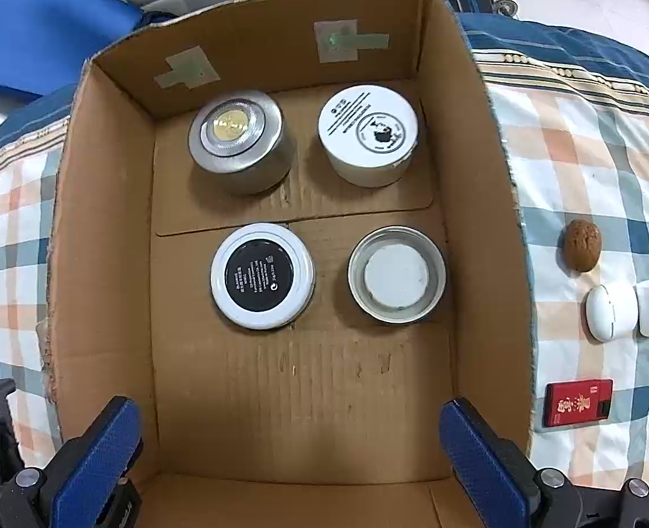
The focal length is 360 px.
> Are the camera and the point at x=457, y=247 less than 0.39 m apart?
yes
> At which pixel can you see a metal lid, and how far away, in m? If something is missing from the image, reply 'absent'.
x=397, y=273, 0.235 m
> If I'm looking through this camera, how far away is the silver tin at x=241, y=141? Use m. If something is missing from the image, reply 'absent'.
0.223 m.
> Locate the red packet and estimate the distance from the camera (m). If something is missing from the image, reply 'absent'.
x=577, y=403, 0.219 m
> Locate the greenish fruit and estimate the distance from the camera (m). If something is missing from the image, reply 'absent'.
absent
> Is there a white tub in view?
yes
